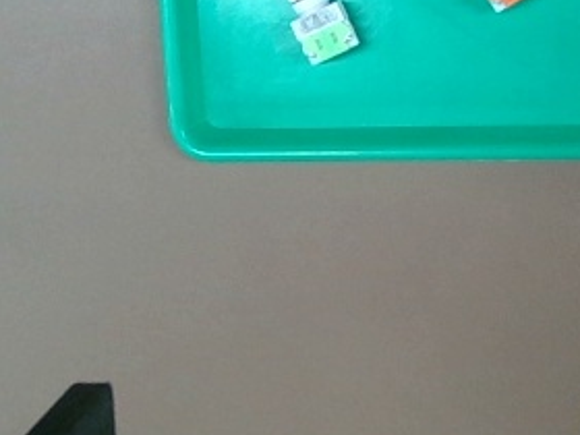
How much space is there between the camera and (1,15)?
62.5 cm

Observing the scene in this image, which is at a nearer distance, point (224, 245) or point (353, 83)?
point (353, 83)

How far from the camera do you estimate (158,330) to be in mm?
688

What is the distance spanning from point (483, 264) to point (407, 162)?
101 millimetres

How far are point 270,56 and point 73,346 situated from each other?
0.972 feet

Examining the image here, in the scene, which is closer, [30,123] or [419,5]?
[419,5]

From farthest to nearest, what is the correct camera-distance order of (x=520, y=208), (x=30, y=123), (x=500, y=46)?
(x=30, y=123)
(x=520, y=208)
(x=500, y=46)

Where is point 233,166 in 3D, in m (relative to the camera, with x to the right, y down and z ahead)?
(-0.042, -0.040, 0.632)

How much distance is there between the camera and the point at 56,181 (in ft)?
2.169

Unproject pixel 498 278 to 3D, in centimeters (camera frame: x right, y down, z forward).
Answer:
(16.4, 4.8, 62.3)

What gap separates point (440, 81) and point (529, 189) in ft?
0.353

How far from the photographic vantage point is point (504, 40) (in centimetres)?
56.4

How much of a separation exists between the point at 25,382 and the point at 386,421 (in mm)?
304

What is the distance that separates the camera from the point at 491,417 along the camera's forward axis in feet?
2.172

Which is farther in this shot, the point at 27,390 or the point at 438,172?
the point at 27,390

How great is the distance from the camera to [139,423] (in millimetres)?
719

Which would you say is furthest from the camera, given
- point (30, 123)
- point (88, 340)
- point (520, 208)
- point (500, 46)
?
point (88, 340)

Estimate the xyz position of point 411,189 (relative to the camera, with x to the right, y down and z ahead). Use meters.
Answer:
(0.094, -0.022, 0.613)

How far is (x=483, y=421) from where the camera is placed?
26.17 inches

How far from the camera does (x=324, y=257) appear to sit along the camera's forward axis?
642 mm

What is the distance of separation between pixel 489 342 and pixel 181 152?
28.7 cm

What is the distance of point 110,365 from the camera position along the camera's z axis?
706 millimetres

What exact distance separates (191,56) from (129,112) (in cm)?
7.0
